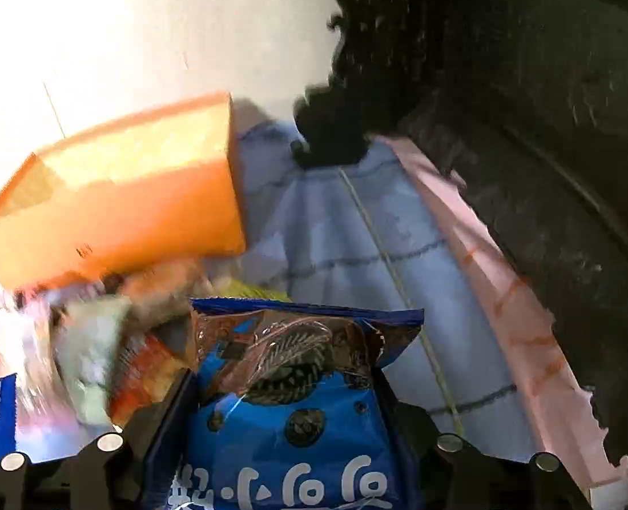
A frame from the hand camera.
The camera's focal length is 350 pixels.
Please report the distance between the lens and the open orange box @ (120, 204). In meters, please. 0.297 m.
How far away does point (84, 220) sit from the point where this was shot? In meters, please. 0.295 m.
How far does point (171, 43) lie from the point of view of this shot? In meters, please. 0.432 m.
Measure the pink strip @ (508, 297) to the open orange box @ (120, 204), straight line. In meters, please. 0.393 m.
